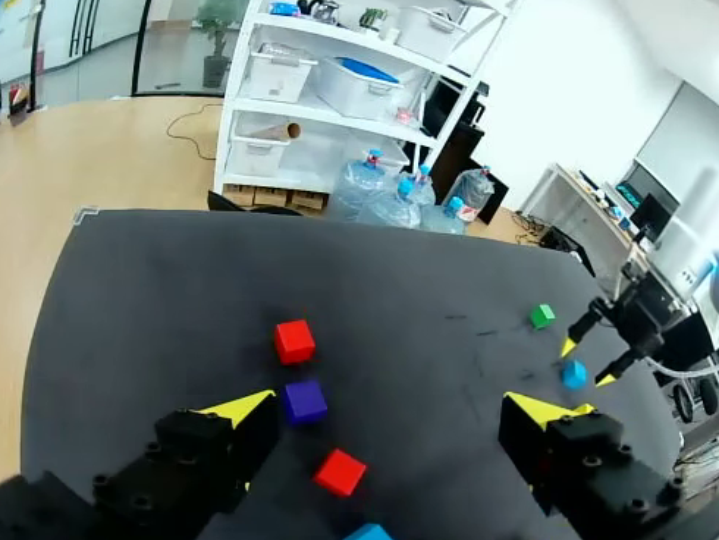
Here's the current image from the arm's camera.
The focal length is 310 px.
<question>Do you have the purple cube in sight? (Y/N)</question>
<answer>Y.</answer>
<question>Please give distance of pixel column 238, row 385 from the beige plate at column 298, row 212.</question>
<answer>No beige plate visible.</answer>
